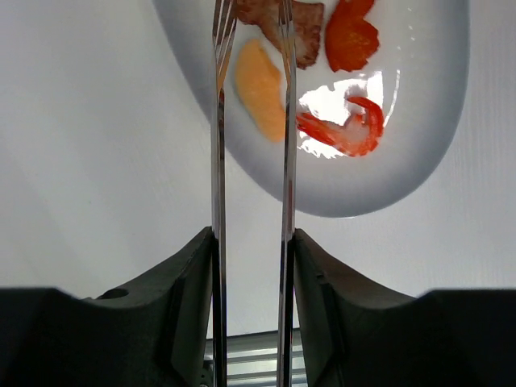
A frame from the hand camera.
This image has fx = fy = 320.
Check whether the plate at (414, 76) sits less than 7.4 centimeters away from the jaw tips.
Nope

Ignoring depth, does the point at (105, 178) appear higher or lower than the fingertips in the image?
Higher

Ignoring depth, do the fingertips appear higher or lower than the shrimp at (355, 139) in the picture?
Lower

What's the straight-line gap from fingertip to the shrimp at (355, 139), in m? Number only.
0.147

